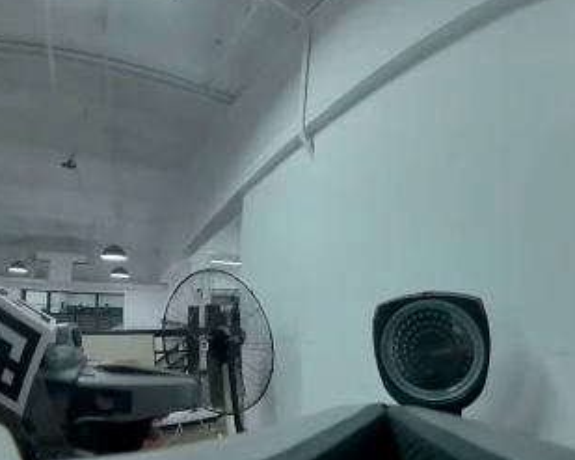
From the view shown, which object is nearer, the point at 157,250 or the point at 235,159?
the point at 235,159

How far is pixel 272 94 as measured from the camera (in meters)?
2.122

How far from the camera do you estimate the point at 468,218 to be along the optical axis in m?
0.679

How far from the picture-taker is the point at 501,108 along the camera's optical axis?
0.627 m

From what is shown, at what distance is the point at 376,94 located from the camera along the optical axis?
3.752 feet

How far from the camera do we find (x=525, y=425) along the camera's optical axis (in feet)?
1.334

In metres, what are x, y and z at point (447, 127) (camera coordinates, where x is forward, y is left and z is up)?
(0.792, -0.489, 0.353)

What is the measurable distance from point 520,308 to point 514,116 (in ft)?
1.771

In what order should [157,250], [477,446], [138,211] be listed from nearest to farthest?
[477,446], [138,211], [157,250]

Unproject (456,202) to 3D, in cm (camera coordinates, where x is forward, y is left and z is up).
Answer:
(72.0, -48.3, 9.6)

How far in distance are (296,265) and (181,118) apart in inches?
111.77

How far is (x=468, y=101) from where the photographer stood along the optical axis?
0.735 meters

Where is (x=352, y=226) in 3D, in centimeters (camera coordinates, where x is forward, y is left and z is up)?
(113.8, -26.0, 1.8)

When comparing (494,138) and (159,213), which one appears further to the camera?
(159,213)

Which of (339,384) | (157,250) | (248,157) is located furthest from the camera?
(157,250)

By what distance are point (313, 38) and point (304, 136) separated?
753 mm

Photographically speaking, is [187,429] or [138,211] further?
[138,211]

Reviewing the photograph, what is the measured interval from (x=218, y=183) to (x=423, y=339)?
2.818 meters

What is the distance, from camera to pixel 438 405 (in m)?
0.475

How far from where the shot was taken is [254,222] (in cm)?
215.6

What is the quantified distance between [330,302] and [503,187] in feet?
2.760

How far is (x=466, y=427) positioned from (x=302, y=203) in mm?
1489

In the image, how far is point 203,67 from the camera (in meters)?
2.739
